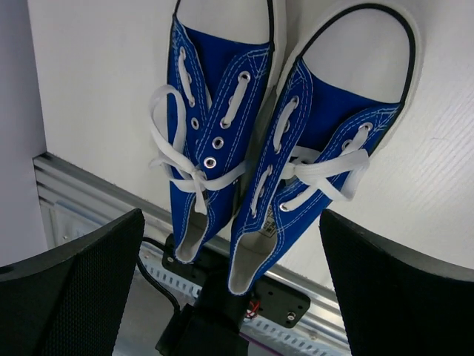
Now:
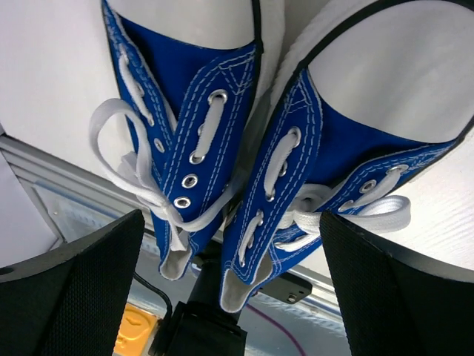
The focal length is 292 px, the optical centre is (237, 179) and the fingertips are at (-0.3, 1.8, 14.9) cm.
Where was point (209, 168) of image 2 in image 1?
[233, 136]
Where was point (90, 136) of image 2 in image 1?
[148, 108]
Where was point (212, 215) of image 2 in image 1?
[231, 178]
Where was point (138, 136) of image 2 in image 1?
[178, 118]
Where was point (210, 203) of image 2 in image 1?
[229, 169]
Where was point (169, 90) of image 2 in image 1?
[209, 78]
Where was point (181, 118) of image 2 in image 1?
[219, 89]
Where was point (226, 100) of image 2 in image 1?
[249, 80]
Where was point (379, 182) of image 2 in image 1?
[354, 138]
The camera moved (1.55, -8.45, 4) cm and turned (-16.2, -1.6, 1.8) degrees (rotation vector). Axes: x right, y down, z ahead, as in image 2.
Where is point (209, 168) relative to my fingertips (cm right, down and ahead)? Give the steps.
Same point in image 1: (233, 136)
Lens distortion: small
With the camera's turn undone = (233, 136) rotated by (16.2, 1.6, -1.8) degrees = (238, 46)
Parallax in y = 46 - 168 = -122 px
Pixels from centre = 46 - 179 = -133 px
Depth = (focal length * move down - pixels from centre * move ahead) / parallax = (292 * (-8.45) - (-133) * 4) / (-122) = (-2467.4 - (-532)) / (-122) = -1935.4 / (-122) = 15.9 cm
Right of the camera = (x - centre x) * depth / focal length = (209 - 237) * 15.9 / 292 = -1.5 cm
Down from the camera = (y - centre y) * depth / focal length = (168 - 179) * 15.9 / 292 = -0.6 cm
Offset = (right, down, depth) - fingertips = (-1.5, -0.6, 15.9) - (-0.3, 1.8, 14.9) = (-1.2, -2.4, 1.0) cm
Between the fingers? no
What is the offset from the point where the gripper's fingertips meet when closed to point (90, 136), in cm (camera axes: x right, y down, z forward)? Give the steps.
Same point in image 1: (148, 108)
Lens distortion: small
With the camera's turn undone = (148, 108) rotated by (16.2, 1.6, -1.8) degrees = (143, 16)
Parallax in y = 16 - 136 = -120 px
Pixels from centre = 16 - 179 = -163 px
Depth = (focal length * move down - pixels from centre * move ahead) / parallax = (292 * (-8.45) - (-163) * 4) / (-120) = (-2467.4 - (-652)) / (-120) = -1815.4 / (-120) = 15.1 cm
Right of the camera = (x - centre x) * depth / focal length = (90 - 237) * 15.1 / 292 = -7.6 cm
Down from the camera = (y - centre y) * depth / focal length = (136 - 179) * 15.1 / 292 = -2.2 cm
Offset = (right, down, depth) - fingertips = (-7.6, -2.2, 15.1) - (-0.3, 1.8, 14.9) = (-7.3, -4.0, 0.2) cm
Between the fingers? no
